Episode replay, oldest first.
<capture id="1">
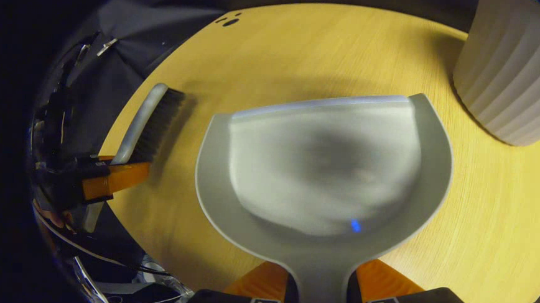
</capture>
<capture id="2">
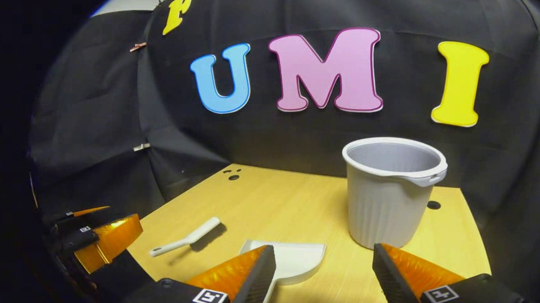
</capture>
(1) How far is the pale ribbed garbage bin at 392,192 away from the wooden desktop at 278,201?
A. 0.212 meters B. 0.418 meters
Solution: B. 0.418 meters
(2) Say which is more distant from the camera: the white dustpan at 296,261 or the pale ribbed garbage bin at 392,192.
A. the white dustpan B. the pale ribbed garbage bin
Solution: A. the white dustpan
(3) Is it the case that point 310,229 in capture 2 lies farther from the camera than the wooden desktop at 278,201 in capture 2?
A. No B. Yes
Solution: A. No
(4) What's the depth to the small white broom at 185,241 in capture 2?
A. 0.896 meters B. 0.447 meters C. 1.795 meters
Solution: B. 0.447 meters
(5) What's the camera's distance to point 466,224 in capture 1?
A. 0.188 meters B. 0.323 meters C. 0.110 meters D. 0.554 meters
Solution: C. 0.110 meters
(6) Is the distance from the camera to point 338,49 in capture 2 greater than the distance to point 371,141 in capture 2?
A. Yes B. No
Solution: A. Yes
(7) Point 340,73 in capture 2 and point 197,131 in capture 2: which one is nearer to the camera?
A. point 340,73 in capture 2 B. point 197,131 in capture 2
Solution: A. point 340,73 in capture 2
